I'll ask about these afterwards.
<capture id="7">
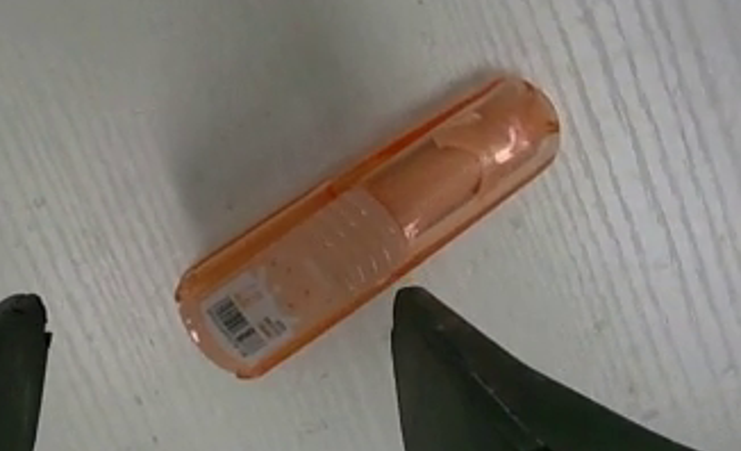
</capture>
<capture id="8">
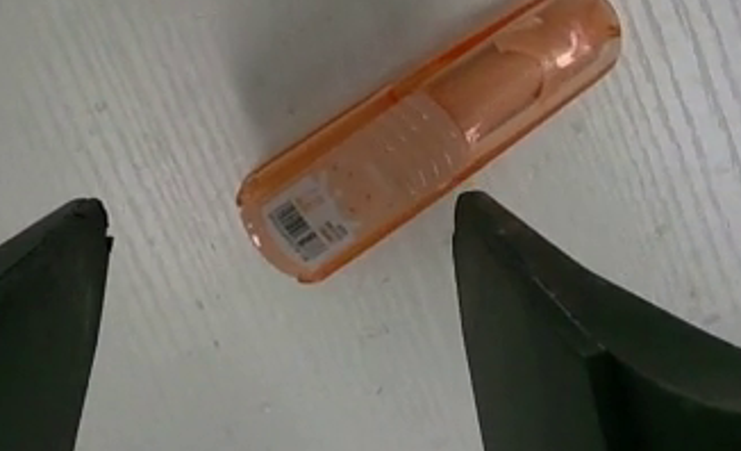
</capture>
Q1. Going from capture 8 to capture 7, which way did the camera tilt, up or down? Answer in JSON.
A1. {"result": "up"}

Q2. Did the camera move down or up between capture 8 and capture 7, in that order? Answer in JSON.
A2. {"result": "up"}

